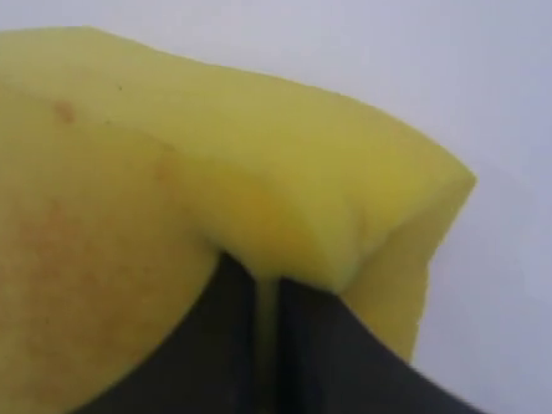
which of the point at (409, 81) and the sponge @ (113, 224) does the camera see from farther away the point at (409, 81)
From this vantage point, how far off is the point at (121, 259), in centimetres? ~12.5 cm
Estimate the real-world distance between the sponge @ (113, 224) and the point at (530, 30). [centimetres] ~10.8 cm
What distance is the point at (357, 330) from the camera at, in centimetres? ~8.8 cm
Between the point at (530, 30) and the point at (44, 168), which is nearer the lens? the point at (44, 168)
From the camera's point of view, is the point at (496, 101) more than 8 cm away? yep
